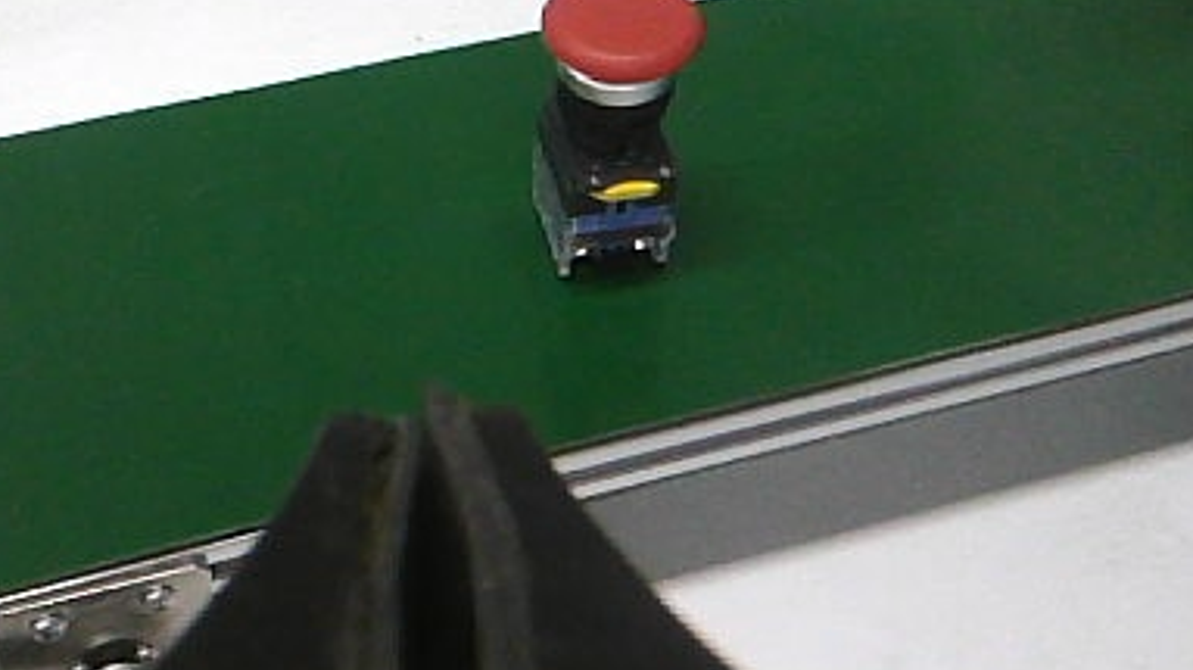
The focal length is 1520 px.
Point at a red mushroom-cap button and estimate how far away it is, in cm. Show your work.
Location: (618, 26)
Edges: (543, 28), (702, 28)
Size in the image = 702 - 543 = 159 px
Actual size ~ 3.6 cm
Depth = focal length * actual size / size in the image = 1520 * 3.6 / 159 = 34.4 cm
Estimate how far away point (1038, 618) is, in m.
0.403
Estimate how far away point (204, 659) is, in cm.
8.1
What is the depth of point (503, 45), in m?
0.467
